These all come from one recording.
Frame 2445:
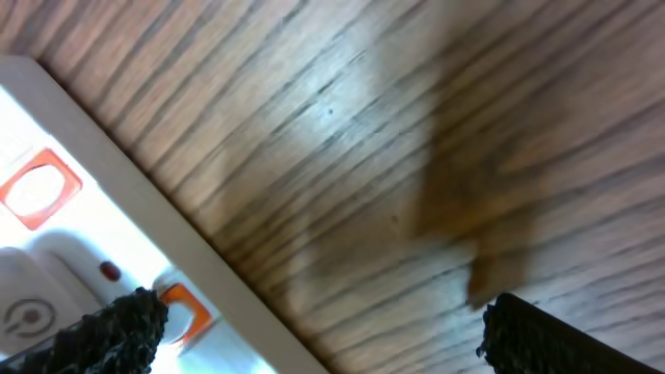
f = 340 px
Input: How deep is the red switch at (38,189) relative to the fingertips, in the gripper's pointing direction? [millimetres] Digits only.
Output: 14
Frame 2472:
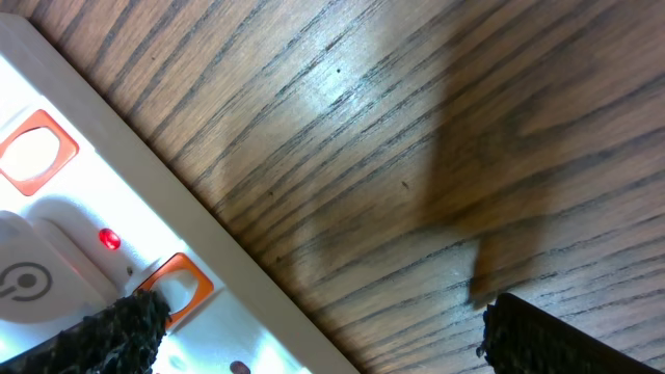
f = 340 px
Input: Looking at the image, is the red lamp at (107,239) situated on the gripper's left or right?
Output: left
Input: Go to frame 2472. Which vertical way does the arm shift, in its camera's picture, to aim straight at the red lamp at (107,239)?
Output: up
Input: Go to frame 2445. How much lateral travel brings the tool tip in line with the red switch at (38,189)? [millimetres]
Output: 83 to the left
